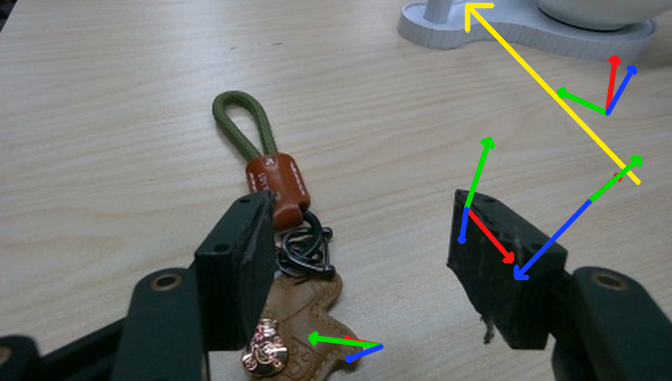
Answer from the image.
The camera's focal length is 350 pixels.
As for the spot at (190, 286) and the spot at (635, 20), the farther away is the spot at (635, 20).
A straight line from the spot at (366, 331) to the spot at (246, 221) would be 73 mm long.
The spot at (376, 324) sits 129 mm from the camera.
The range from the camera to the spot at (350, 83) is 234 mm.
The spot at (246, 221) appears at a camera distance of 80 mm.
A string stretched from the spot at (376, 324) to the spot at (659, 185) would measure 188 mm.
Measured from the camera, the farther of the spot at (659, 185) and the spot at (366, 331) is the spot at (659, 185).
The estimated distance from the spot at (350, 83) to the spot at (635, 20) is 240 mm.
